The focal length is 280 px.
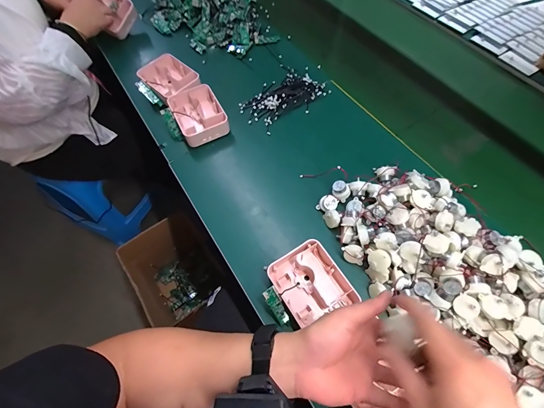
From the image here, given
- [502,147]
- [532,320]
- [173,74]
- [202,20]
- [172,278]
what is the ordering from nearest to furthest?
[532,320]
[502,147]
[173,74]
[202,20]
[172,278]

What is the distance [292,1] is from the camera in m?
0.839

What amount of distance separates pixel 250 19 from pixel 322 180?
0.522 meters

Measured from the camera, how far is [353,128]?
25.26 inches

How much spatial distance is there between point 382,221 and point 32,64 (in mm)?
779

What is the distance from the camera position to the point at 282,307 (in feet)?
1.427

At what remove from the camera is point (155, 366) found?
1.036 feet

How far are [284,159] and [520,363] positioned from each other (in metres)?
0.477

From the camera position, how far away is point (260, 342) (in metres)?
0.312

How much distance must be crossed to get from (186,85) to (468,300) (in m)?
0.664

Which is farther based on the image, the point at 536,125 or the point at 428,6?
the point at 428,6

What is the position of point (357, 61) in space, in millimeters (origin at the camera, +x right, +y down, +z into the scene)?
(238, -396, 770)

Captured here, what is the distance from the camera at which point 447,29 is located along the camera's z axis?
0.768 m

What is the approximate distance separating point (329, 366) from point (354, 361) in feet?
0.110

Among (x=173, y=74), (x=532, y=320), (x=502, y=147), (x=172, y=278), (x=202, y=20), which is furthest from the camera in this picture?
(x=172, y=278)

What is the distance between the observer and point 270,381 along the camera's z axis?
274mm

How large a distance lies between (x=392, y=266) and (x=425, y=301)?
6.8 centimetres

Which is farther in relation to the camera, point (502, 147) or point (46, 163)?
point (46, 163)

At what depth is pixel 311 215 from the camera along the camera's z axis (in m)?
0.523

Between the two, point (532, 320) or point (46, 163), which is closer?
point (532, 320)

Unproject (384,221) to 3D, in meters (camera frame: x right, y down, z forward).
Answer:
(0.196, 0.030, 0.488)

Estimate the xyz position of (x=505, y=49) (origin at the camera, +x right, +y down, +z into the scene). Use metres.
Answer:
(0.605, -0.400, 0.713)

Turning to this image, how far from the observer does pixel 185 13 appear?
2.509 feet
